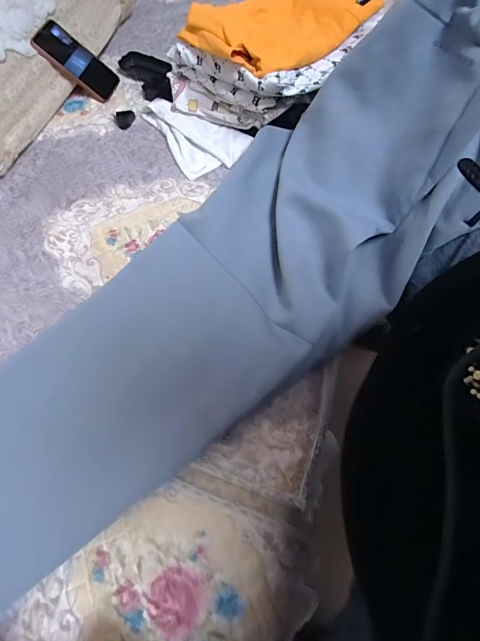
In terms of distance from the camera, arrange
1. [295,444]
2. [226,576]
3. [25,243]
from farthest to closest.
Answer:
[25,243] > [295,444] > [226,576]

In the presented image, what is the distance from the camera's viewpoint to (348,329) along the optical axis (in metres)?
0.53

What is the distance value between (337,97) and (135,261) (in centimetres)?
34.6

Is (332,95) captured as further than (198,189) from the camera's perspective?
No

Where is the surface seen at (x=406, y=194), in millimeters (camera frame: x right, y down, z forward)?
(201, -159, 471)

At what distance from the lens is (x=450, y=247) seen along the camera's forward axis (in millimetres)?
491

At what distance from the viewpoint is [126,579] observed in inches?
17.06

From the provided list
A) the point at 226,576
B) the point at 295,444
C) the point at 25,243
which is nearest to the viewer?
the point at 226,576

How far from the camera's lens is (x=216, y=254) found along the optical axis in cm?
49.8

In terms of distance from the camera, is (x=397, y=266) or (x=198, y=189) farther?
(x=198, y=189)

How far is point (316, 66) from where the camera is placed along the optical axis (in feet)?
1.75

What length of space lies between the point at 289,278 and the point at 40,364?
32.5cm

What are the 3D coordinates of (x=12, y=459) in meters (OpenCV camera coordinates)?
(-0.252, 0.140, 0.463)

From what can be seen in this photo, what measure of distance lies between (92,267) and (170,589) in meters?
0.36

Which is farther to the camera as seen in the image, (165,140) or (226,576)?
(165,140)

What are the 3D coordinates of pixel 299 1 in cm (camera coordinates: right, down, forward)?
(10.2, -52.9, 55.1)

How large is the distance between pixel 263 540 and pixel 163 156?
51.4cm

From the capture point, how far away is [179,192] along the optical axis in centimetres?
57.1

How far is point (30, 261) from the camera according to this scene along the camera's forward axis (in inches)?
21.31

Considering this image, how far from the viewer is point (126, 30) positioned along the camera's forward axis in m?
0.70

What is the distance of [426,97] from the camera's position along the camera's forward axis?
428 mm

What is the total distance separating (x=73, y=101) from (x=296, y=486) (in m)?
0.70

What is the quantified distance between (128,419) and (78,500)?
8.8 centimetres
